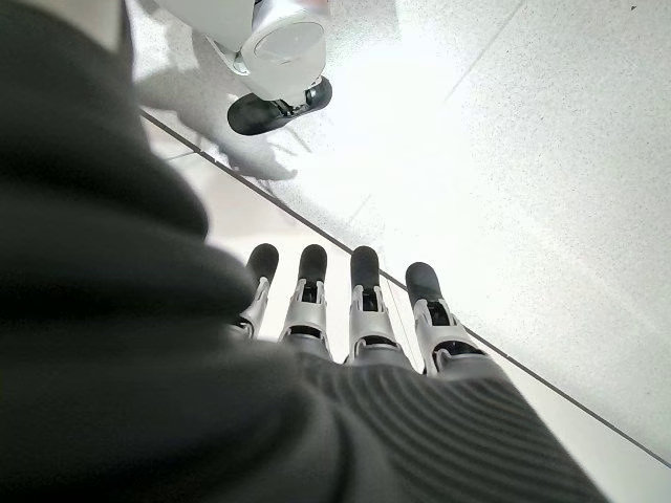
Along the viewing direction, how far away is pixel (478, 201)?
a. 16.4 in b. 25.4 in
b.
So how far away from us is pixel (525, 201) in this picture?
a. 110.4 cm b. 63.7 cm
b.
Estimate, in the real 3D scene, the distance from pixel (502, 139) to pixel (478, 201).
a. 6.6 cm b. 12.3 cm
b.
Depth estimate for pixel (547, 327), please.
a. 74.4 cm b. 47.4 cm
a.
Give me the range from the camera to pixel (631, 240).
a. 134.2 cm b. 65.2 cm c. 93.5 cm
b.
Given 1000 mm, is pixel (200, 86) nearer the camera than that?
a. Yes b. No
a.
